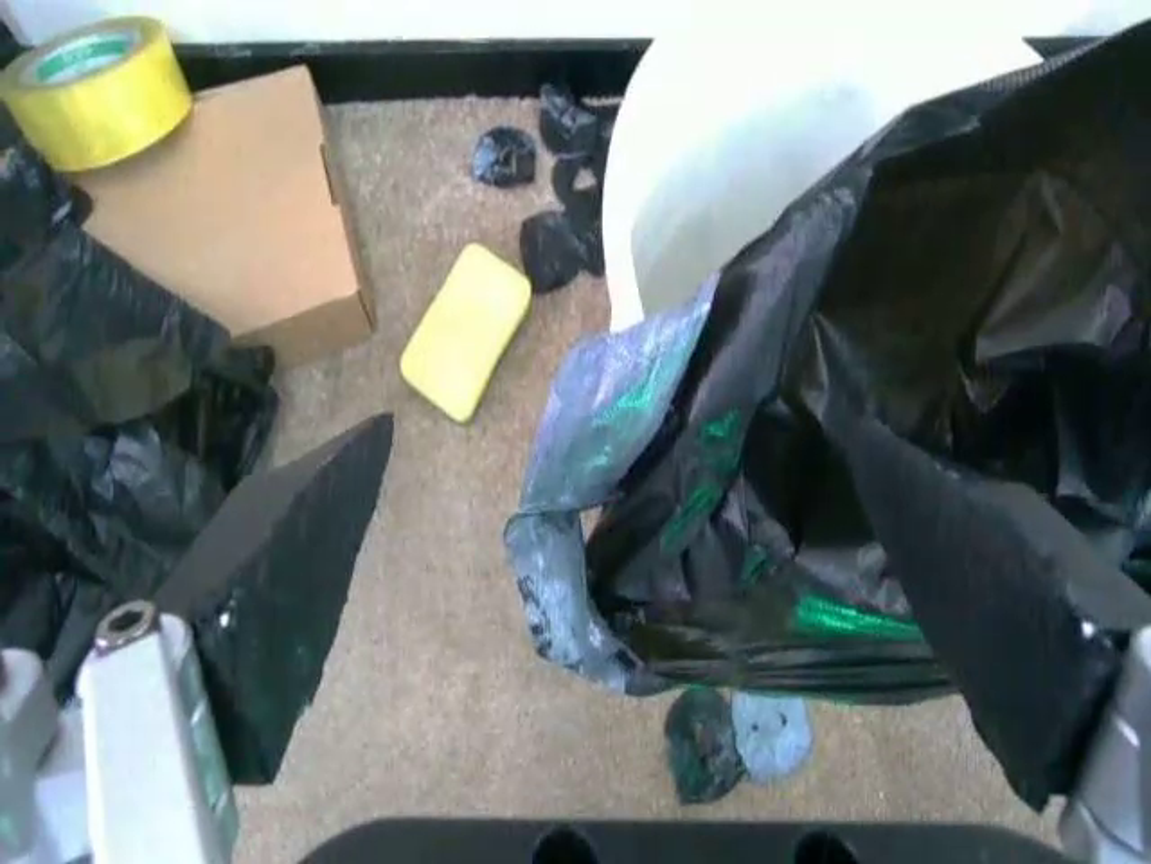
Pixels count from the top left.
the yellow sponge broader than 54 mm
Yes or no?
Yes
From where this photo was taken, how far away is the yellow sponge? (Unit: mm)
I'd say 506 mm.
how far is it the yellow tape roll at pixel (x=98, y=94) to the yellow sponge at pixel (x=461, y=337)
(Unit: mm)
~304 mm
